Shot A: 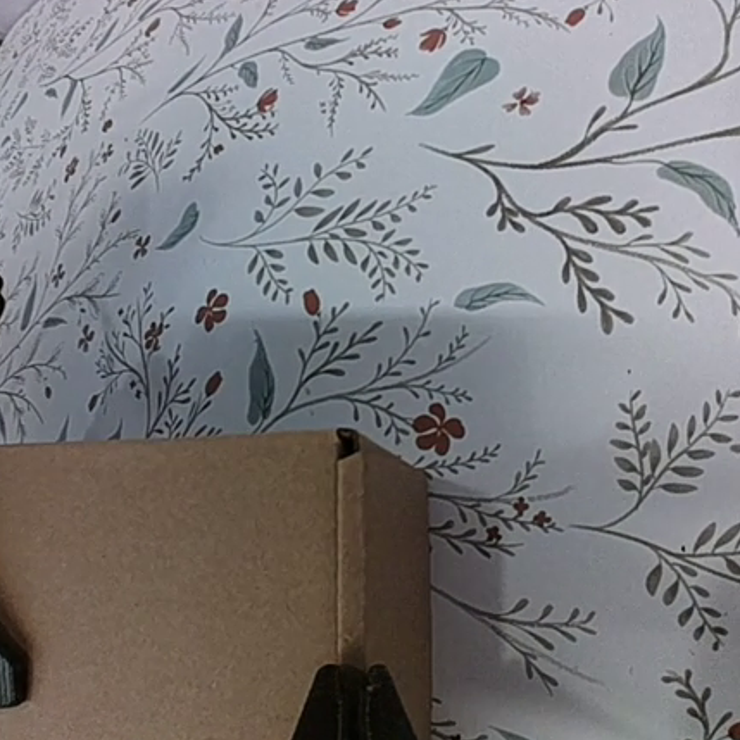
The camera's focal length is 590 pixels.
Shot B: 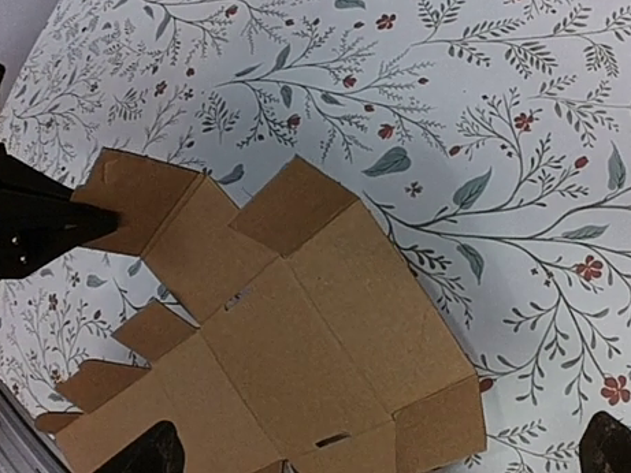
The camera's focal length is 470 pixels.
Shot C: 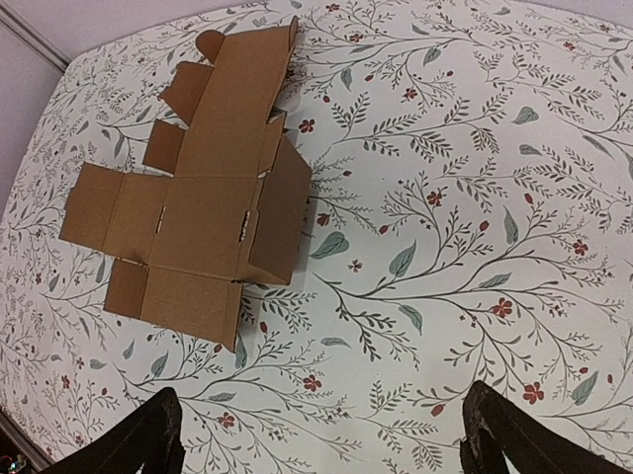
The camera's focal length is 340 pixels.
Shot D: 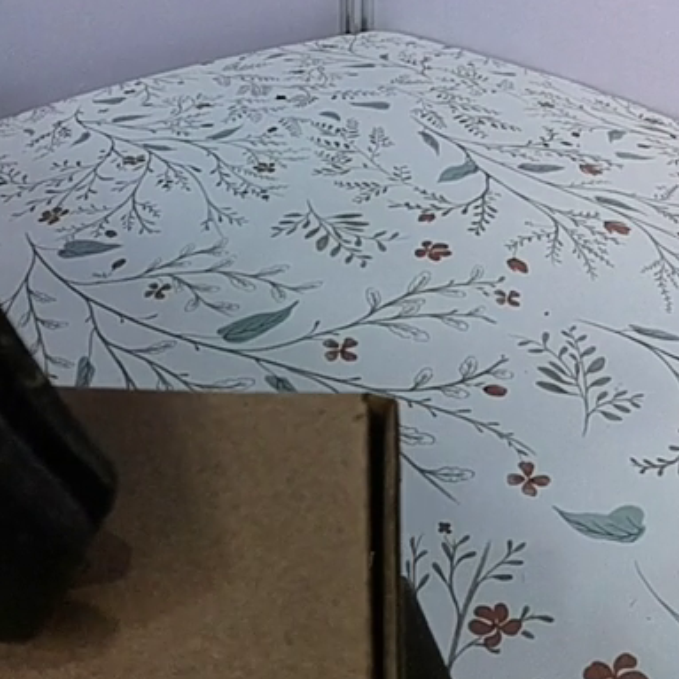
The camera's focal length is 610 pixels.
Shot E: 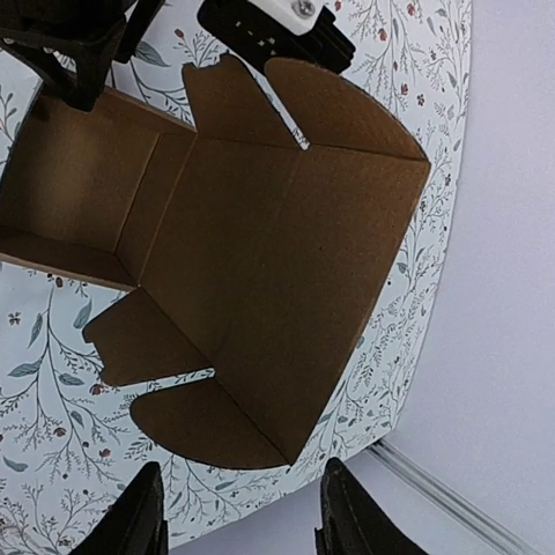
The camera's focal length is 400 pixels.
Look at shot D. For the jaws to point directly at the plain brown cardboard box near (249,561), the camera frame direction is up.
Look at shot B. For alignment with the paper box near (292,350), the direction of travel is left.
